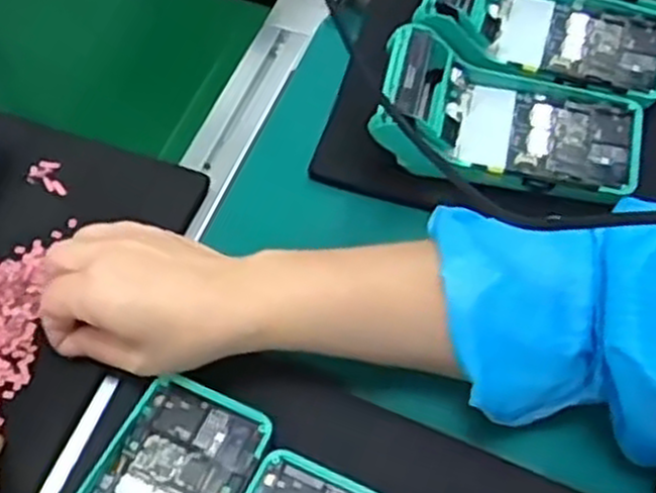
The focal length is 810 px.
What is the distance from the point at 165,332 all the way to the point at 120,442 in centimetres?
6.5

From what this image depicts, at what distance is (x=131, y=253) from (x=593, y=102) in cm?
30.7

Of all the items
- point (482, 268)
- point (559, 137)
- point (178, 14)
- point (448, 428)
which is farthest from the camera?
point (178, 14)

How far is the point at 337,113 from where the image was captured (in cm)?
50.5

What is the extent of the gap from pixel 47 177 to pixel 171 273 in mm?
168

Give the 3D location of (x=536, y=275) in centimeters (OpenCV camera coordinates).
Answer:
(10.3, 1.4, 40.2)

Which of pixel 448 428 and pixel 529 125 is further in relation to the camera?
pixel 529 125

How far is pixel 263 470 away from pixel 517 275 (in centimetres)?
16.3

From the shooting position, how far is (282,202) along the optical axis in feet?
1.799

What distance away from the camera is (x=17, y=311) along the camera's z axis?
1.583 feet

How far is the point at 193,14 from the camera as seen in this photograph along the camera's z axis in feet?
2.172

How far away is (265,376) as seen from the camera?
17.75 inches

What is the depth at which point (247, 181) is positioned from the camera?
545 millimetres

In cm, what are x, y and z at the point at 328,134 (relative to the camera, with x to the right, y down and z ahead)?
(0.0, -7.2, 51.8)

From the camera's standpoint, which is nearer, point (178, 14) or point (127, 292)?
point (127, 292)

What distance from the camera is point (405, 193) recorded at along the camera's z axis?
1.738ft

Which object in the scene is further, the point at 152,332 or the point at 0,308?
the point at 0,308

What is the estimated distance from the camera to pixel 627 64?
53.2 cm

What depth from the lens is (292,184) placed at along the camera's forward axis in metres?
0.546

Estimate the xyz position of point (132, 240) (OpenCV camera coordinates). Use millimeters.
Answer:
(-105, -3, 436)

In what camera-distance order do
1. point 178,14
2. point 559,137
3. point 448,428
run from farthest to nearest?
1. point 178,14
2. point 559,137
3. point 448,428

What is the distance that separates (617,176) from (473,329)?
6.50 inches

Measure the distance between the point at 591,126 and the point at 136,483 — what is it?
1.141ft
